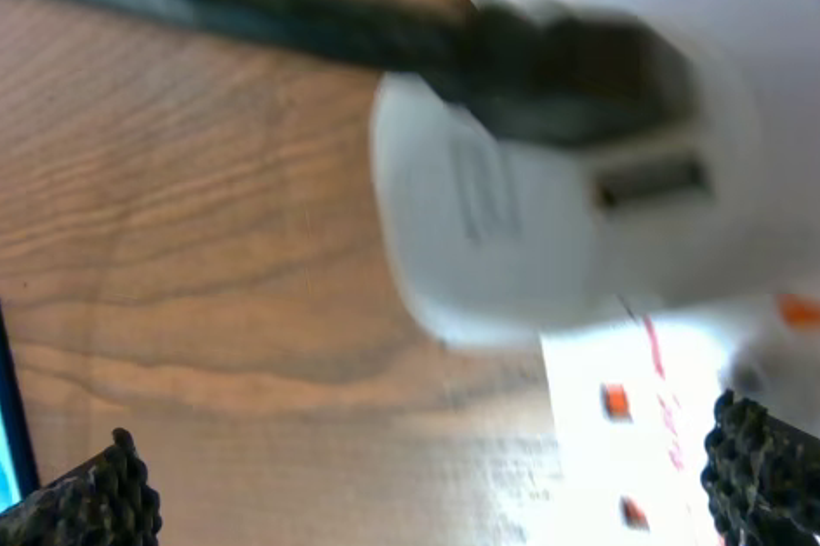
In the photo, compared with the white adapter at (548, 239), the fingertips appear lower.
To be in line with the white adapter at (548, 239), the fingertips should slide 1.9 centimetres to the right.
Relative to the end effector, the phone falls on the left.
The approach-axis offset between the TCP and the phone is 15.5 centimetres.
